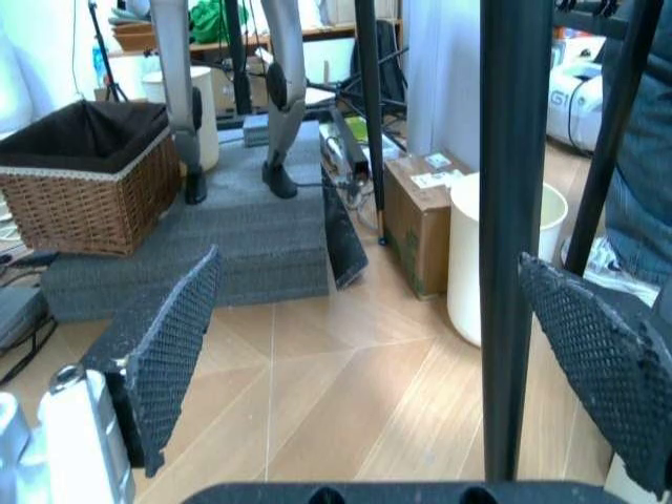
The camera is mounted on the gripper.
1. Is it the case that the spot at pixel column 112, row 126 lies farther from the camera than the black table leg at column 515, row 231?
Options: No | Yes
Yes
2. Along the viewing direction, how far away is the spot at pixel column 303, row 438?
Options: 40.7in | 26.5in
26.5in
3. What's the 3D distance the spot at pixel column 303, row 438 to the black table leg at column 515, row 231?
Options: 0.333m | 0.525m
0.525m
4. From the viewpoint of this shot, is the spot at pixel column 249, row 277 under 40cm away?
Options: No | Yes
No
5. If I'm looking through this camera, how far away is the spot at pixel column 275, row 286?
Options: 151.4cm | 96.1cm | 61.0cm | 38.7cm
96.1cm
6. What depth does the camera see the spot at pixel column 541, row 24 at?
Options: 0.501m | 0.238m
0.238m
